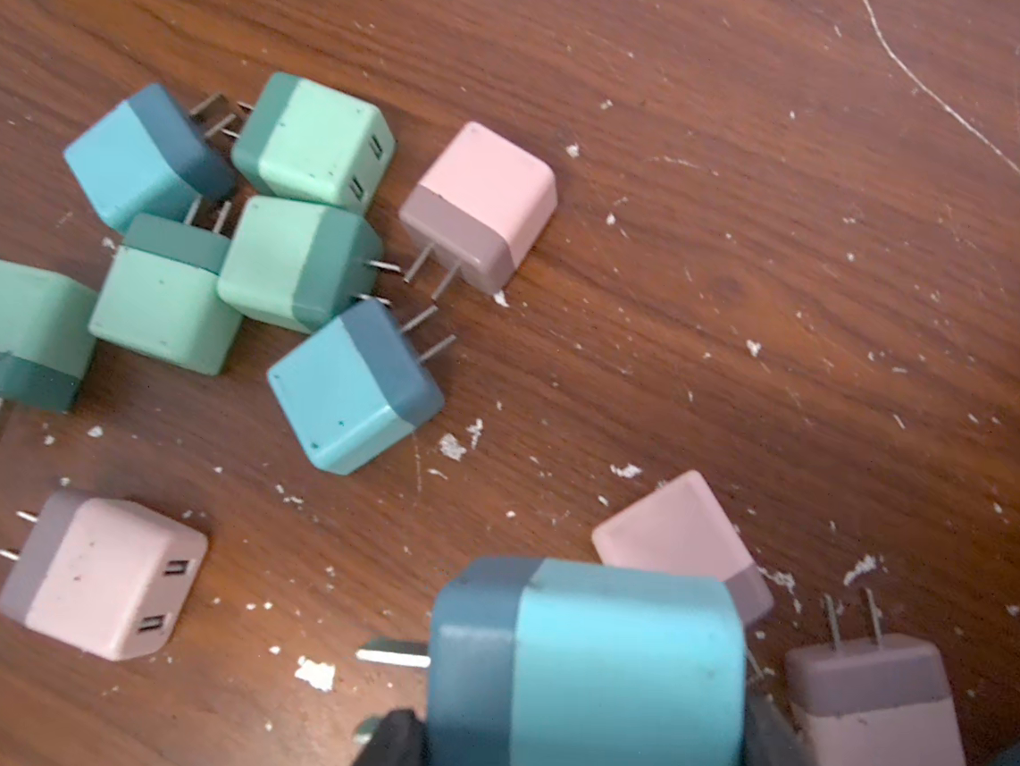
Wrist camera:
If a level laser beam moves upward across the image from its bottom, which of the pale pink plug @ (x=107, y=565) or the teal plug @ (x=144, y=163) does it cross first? The pale pink plug
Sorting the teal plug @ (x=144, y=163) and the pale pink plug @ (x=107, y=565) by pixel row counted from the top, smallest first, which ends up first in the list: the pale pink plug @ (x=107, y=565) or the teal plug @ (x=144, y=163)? The teal plug
